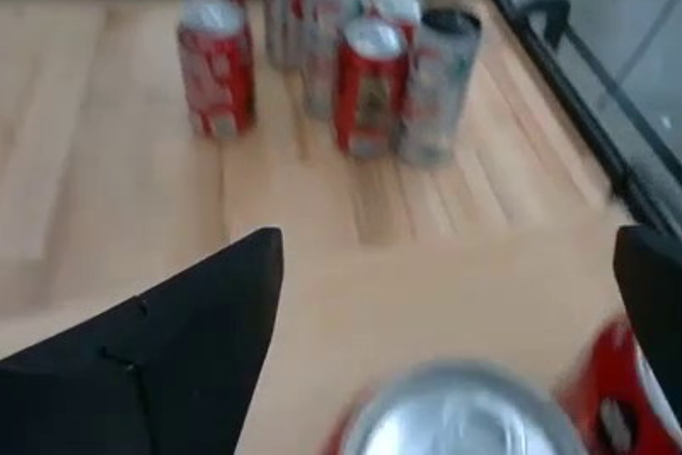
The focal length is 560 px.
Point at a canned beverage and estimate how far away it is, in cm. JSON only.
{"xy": [370, 77], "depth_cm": 48.3}
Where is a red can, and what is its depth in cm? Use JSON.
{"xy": [215, 53], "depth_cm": 47.2}
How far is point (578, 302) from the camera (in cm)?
29.7
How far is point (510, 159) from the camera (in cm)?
58.4
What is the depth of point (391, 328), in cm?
27.1
